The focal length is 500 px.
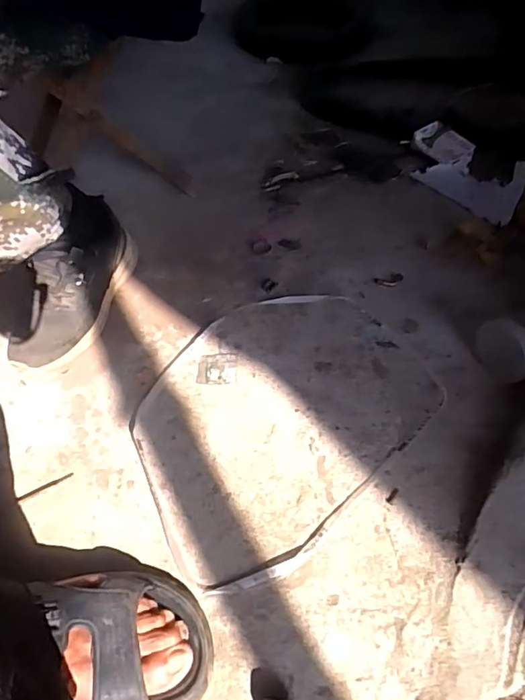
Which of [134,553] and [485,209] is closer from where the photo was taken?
[134,553]

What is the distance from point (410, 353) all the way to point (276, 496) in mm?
271

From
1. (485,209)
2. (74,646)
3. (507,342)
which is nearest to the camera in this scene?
(74,646)

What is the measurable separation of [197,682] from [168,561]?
0.376 ft

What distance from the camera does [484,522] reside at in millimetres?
527

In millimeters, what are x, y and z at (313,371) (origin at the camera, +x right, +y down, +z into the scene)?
(67, 29, 661)

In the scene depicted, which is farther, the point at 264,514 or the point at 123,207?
the point at 123,207

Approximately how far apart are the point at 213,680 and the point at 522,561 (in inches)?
12.53

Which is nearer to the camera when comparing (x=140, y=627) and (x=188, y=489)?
(x=140, y=627)

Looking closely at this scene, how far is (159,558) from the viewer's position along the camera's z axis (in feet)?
1.69

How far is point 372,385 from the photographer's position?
649 millimetres

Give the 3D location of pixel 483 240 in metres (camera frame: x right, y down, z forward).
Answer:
(0.355, -0.176, 0.809)

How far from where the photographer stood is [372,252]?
31.64 inches

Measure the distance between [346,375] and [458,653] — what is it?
32.2cm

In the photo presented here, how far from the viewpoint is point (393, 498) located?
557mm

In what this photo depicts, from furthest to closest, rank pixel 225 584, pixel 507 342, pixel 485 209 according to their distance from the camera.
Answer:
pixel 485 209, pixel 507 342, pixel 225 584

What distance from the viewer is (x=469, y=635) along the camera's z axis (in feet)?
1.55

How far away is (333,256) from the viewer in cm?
80.2

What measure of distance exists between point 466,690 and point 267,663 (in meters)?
0.18

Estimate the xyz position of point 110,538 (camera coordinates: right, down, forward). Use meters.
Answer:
(-0.160, 0.198, 0.529)

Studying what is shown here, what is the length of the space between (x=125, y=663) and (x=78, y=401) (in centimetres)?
31.7

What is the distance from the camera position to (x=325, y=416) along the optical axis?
2.037 ft

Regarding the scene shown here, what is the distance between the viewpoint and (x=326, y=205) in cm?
89.8
